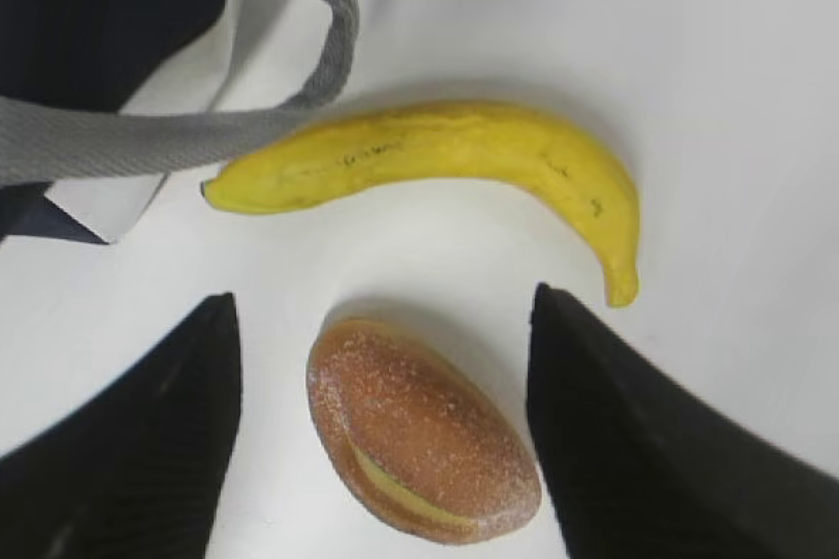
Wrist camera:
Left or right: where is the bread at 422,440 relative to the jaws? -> right
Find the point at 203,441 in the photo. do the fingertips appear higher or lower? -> higher
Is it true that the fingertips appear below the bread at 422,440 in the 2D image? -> no
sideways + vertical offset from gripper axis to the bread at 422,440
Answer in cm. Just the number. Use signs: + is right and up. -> [1.6, -11.9]
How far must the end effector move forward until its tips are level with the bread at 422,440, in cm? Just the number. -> 10.1
